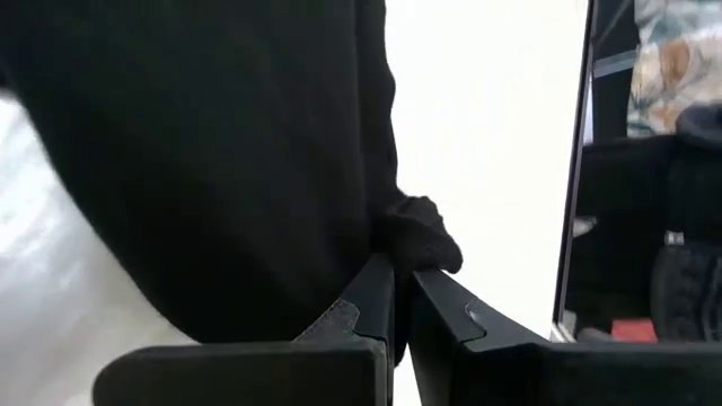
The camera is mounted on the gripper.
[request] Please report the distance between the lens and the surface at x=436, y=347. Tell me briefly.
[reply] Estimated at 6.9 centimetres.
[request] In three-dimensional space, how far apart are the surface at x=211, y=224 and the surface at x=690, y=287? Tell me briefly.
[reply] About 80.0 centimetres.
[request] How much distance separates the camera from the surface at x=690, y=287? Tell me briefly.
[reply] Approximately 61.7 centimetres.
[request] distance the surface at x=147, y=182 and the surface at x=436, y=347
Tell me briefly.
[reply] About 8.8 centimetres.
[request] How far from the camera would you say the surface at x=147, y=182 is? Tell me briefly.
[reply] The surface at x=147, y=182 sits about 10.2 centimetres away.
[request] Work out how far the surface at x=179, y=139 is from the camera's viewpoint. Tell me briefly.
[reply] Estimated at 10.5 centimetres.
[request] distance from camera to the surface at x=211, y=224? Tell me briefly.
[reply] Close to 10.9 centimetres.
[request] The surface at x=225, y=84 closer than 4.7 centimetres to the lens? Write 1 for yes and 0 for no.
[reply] 0
